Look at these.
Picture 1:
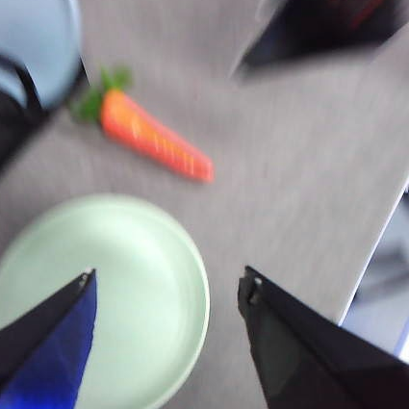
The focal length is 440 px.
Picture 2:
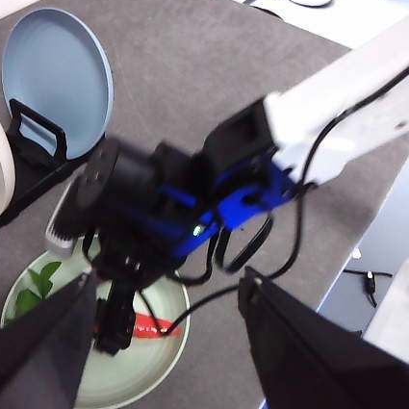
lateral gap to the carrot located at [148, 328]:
2.5 cm to the left
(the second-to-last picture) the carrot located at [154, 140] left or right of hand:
Left
